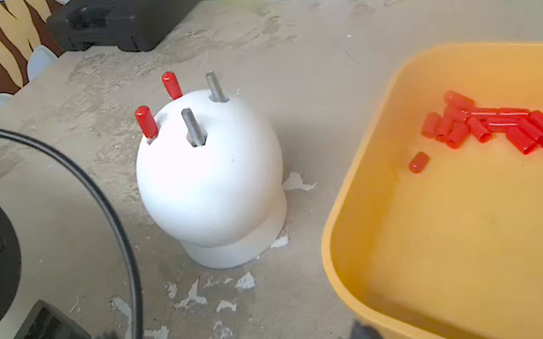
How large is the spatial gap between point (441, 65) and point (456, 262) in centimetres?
15.4

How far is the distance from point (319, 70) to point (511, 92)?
8.10 inches

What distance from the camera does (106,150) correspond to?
1.819ft

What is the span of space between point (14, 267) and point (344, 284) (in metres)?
0.185

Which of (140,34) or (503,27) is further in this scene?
(140,34)

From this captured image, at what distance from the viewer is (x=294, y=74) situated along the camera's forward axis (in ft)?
1.807

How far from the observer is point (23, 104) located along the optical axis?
2.306 ft

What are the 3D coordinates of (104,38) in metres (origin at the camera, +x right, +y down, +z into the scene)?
(-0.273, -0.200, 0.725)

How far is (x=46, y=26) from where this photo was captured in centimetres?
76.3

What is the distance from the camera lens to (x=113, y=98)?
635mm

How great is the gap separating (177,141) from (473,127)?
0.245 meters

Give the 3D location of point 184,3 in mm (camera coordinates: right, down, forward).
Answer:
(-147, -261, 749)

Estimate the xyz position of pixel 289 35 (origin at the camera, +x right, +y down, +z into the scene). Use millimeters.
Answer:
(24, -169, 614)

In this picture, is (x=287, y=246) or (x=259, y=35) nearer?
(x=287, y=246)

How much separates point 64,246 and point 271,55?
31.9 centimetres

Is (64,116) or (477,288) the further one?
(64,116)

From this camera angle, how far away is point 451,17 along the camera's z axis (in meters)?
0.543

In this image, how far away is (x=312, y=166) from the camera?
0.445 meters

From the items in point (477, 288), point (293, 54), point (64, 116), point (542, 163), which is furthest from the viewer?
point (64, 116)

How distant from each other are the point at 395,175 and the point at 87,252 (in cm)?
28.8

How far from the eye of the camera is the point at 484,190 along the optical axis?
14.67 inches

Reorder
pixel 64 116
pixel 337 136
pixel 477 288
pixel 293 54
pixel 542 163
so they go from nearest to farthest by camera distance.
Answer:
1. pixel 477 288
2. pixel 542 163
3. pixel 337 136
4. pixel 293 54
5. pixel 64 116

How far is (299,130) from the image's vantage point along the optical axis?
482 millimetres
